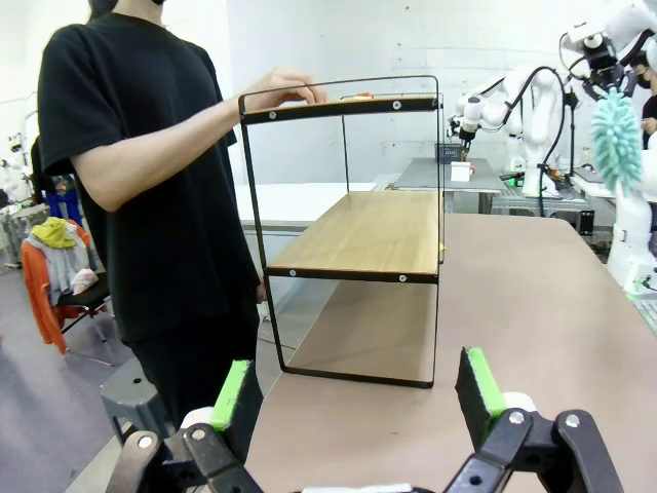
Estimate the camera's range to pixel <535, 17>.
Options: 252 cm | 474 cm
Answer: 252 cm
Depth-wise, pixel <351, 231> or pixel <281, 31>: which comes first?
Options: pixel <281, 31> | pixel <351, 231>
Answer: pixel <351, 231>
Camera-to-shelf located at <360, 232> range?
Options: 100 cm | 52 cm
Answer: 52 cm
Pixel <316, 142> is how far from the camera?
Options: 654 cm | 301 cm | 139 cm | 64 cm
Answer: 301 cm
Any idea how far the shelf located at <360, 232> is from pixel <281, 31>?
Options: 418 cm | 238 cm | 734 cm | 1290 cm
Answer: 238 cm
